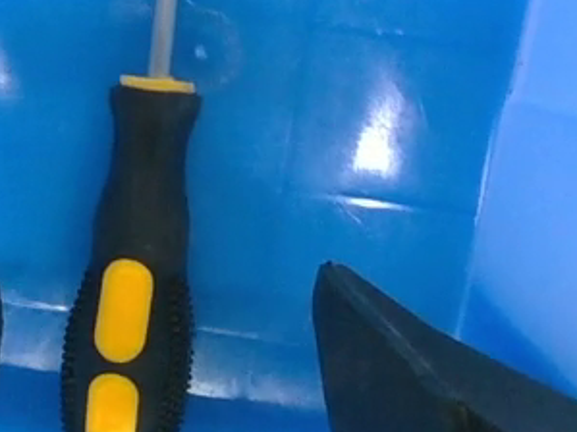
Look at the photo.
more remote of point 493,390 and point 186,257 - point 186,257
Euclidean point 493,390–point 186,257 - 8.5 centimeters
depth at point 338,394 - 13.4 centimeters
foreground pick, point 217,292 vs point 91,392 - point 91,392
